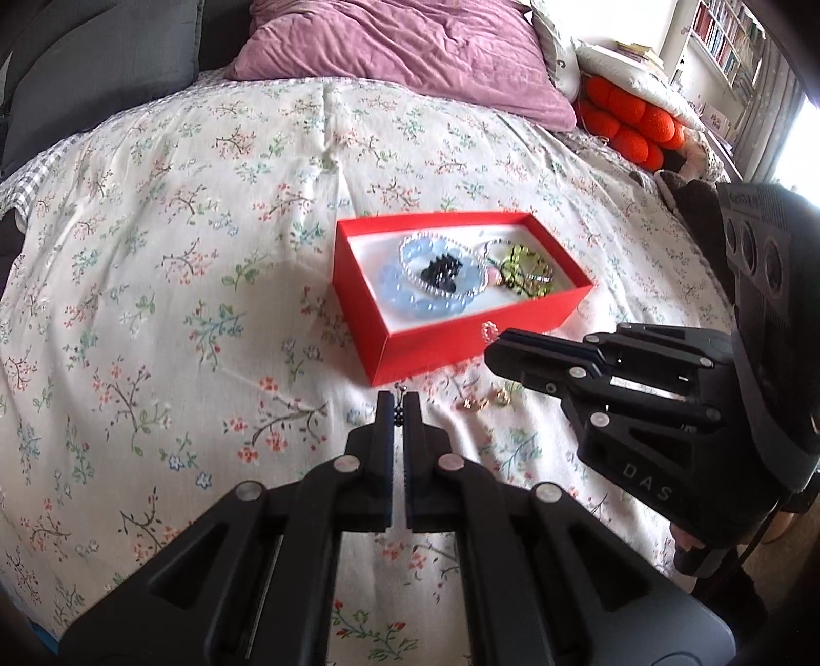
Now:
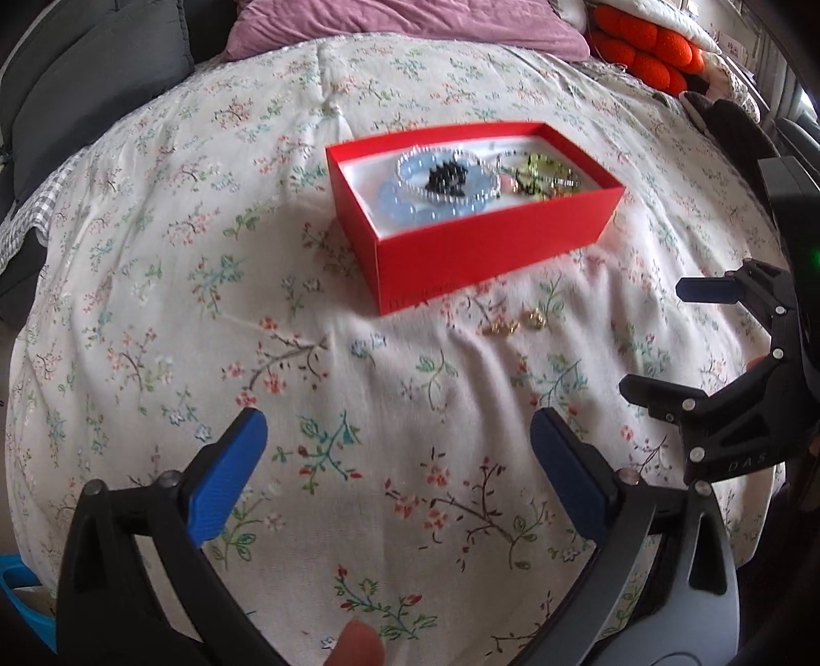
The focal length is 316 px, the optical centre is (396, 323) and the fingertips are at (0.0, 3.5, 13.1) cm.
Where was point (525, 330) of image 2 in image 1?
[492, 407]
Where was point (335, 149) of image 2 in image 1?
[345, 223]
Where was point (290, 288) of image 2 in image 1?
[290, 351]
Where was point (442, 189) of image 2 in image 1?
[438, 281]
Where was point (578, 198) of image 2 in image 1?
[551, 297]
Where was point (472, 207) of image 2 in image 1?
[463, 301]
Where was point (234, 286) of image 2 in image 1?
[234, 340]
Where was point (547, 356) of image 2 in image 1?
[509, 430]
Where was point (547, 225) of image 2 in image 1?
[521, 319]
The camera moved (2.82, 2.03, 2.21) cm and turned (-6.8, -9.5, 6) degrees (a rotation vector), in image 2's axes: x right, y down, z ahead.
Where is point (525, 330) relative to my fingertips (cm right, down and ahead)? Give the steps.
Match in image 1: (492, 407)
Lens distortion: small
Corrected for the turn = (492, 407) rotated by (6.8, 9.5, -6) degrees = (557, 359)
Disparity in x = 557 - 525 = 32 px
Pixels from centre = 557 - 396 = 161 px
Depth = (focal length * move right - pixels from centre * move ahead) / disparity = (316 * 2.82 - 161 * 2.21) / 32 = (891.12 - 355.81) / 32 = 535.31 / 32 = 16.7 cm
Right of the camera ~ 7.3 cm
Down from the camera ~ 0.4 cm
Offset = (right, down, depth) - fingertips = (7.3, 0.4, 16.7) - (0.0, 3.5, 13.1) = (7.3, -3.1, 3.6) cm
Between the fingers? no
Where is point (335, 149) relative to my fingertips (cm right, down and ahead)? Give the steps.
Match in image 1: (345, 223)
Lens distortion: too large to triangulate
Depth ~ 16.7 cm
Right of the camera ~ -3.7 cm
Down from the camera ~ -10.4 cm
Offset = (right, down, depth) - fingertips = (-3.7, -10.4, 16.7) - (0.0, 3.5, 13.1) = (-3.7, -13.9, 3.6) cm
Between the fingers? no
